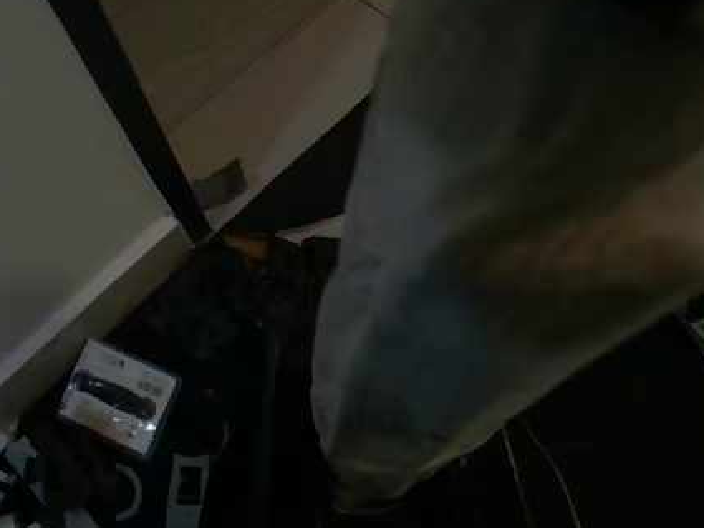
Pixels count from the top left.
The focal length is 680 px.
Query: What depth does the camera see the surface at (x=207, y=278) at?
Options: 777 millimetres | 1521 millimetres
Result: 777 millimetres
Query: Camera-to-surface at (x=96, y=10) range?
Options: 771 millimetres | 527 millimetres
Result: 527 millimetres
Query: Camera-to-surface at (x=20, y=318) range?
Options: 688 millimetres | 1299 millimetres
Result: 688 millimetres
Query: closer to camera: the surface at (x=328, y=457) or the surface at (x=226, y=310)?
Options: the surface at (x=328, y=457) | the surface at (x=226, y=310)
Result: the surface at (x=328, y=457)
